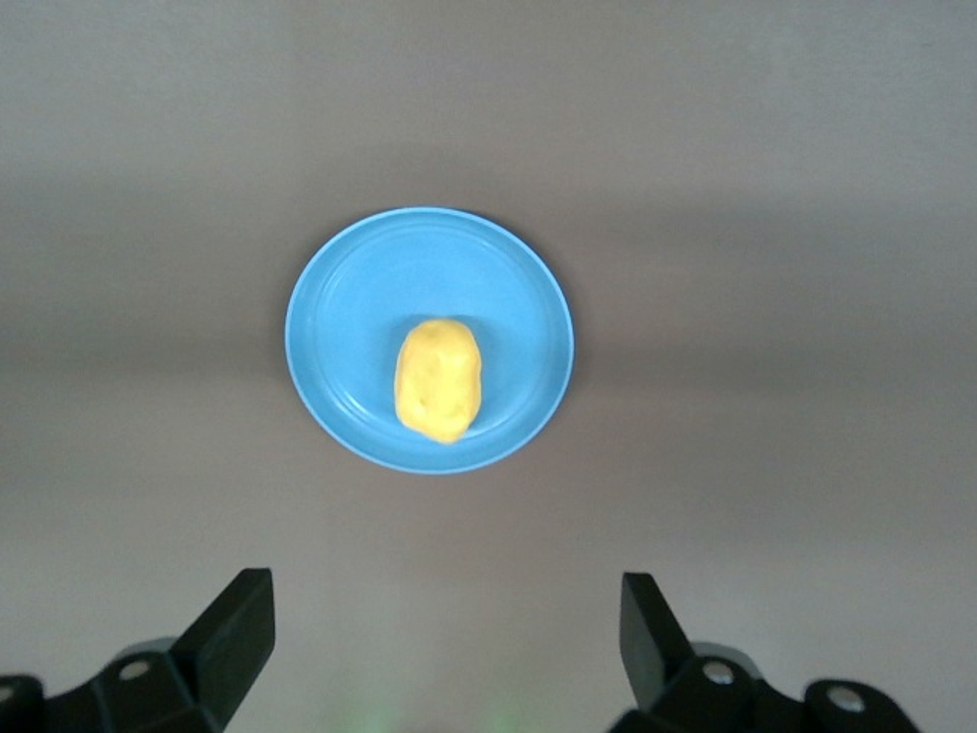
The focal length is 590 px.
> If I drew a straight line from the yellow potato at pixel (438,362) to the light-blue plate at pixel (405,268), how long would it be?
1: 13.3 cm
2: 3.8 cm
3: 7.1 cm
3
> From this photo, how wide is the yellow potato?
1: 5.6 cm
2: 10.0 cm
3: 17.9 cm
1
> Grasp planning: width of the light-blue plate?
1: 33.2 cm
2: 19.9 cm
2
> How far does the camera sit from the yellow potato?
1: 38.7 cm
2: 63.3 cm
1
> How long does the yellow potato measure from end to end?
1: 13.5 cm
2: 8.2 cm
2
